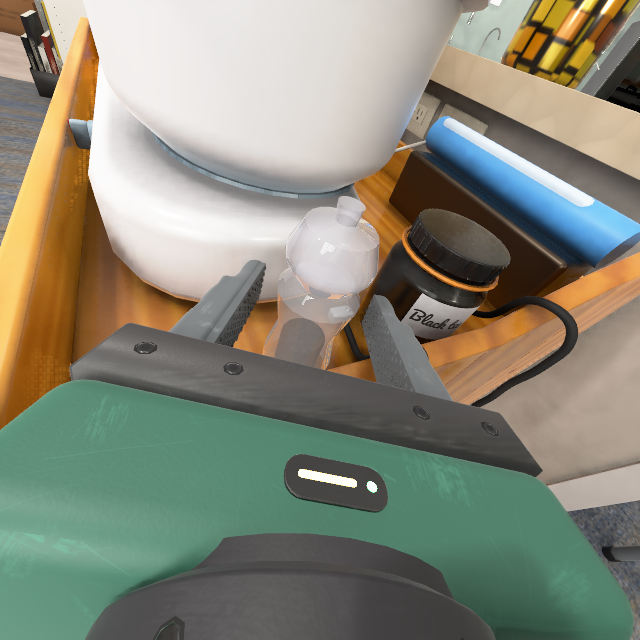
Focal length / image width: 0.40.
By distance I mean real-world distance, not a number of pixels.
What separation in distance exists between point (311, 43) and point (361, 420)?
7.25 inches

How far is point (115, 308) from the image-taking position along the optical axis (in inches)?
8.75

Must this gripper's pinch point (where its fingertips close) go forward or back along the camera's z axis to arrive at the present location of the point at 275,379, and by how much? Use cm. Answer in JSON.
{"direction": "back", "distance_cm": 11.6}

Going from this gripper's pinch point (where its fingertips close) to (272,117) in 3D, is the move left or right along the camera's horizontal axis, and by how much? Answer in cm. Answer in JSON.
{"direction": "left", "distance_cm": 2.6}

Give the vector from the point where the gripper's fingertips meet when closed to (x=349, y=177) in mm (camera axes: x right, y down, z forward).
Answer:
(26, -98, 36)

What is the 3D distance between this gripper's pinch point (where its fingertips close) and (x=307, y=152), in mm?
96

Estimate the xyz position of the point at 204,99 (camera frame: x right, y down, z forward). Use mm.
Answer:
(-67, -128, 160)

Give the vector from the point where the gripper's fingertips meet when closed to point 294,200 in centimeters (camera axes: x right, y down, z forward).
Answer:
(-1.9, -8.4, 4.7)

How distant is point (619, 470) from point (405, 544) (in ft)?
1.827

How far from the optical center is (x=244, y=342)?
0.234 m

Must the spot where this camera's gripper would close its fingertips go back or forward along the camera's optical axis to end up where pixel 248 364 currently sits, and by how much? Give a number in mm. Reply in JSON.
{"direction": "back", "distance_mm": 115}

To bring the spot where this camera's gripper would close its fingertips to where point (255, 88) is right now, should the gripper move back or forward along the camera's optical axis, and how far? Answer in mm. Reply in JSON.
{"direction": "back", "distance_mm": 31}

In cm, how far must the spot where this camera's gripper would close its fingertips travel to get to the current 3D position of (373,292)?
9.0

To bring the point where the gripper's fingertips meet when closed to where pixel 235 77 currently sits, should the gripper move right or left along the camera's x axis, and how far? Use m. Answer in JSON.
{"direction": "left", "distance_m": 0.044}

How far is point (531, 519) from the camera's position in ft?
0.177

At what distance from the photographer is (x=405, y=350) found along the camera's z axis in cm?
12.5

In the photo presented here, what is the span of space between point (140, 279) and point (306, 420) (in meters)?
0.252

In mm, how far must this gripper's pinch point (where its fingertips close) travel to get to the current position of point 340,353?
87

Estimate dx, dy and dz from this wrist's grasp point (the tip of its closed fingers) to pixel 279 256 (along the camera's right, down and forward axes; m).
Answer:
(-0.029, -0.033, 0.030)

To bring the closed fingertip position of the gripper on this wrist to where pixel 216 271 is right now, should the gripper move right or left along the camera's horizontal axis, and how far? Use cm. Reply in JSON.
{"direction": "left", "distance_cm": 7.5}
